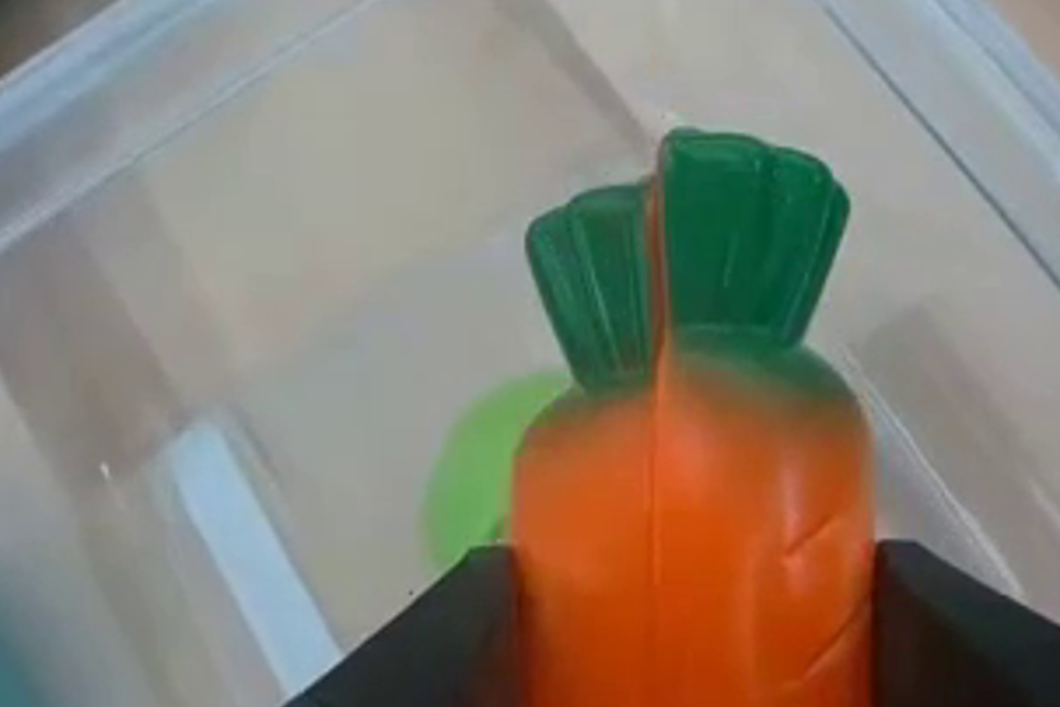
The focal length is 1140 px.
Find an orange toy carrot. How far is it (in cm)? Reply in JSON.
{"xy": [694, 512], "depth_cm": 9.4}
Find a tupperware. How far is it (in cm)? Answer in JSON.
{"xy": [117, 344], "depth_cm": 22.2}
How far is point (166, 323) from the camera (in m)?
0.222
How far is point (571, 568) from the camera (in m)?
0.096
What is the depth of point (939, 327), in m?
0.194
